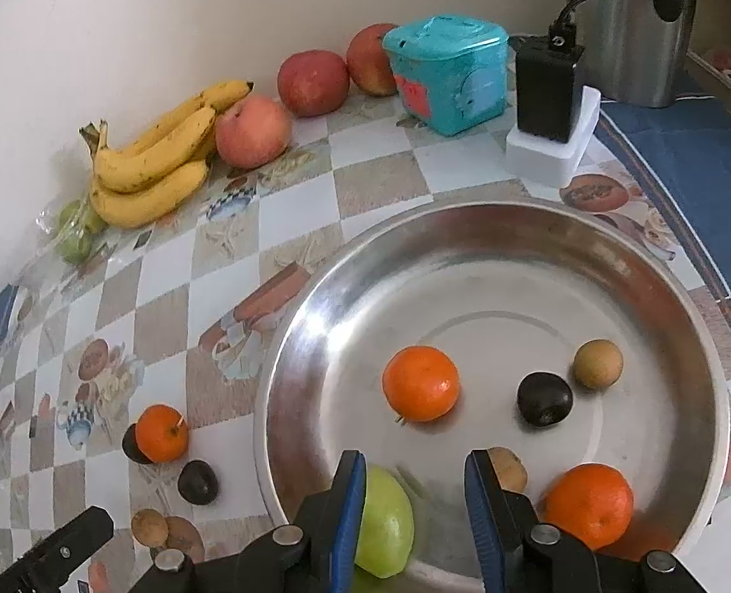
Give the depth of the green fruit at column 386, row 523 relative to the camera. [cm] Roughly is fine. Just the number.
14
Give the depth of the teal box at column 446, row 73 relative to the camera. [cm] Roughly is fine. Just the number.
25
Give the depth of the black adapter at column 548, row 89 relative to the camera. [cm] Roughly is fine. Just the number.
20
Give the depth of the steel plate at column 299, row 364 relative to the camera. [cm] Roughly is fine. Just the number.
21
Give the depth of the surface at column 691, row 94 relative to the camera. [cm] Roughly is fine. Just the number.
27
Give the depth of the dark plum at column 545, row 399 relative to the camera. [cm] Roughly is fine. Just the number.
16
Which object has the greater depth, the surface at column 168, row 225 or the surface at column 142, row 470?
surface at column 168, row 225
